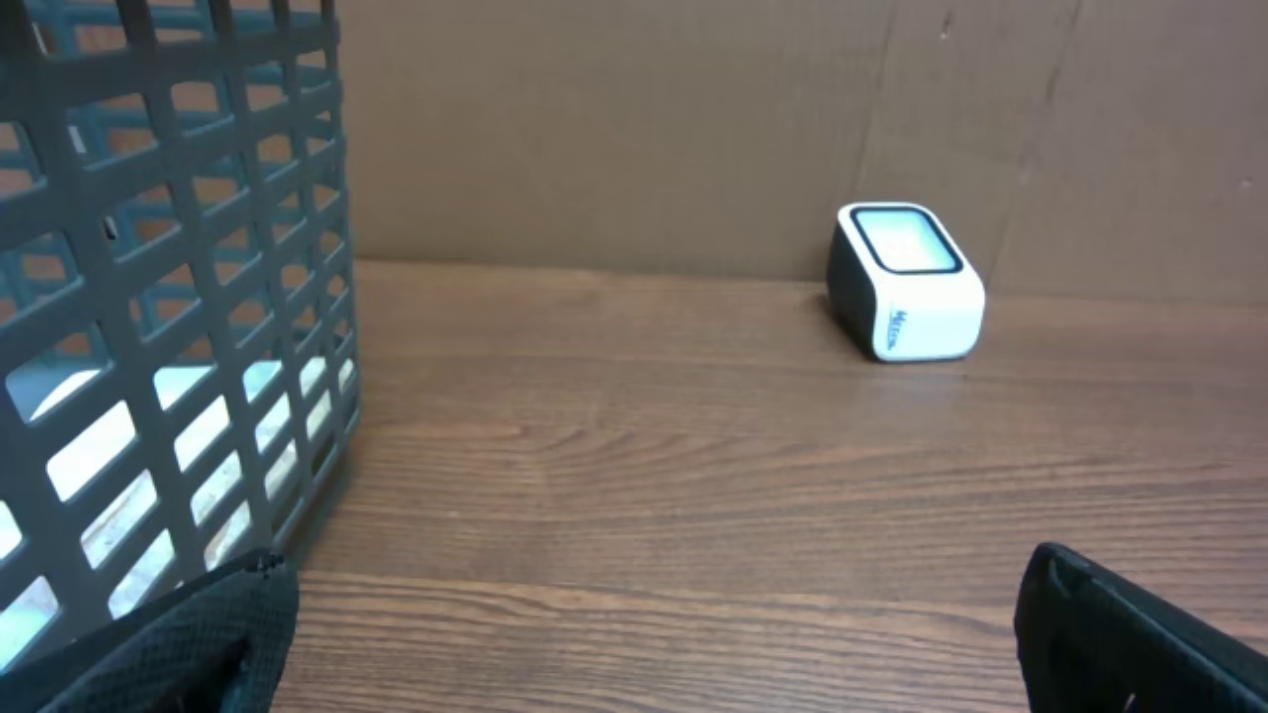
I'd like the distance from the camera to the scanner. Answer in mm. Around 470 mm.
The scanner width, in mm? Around 118 mm.
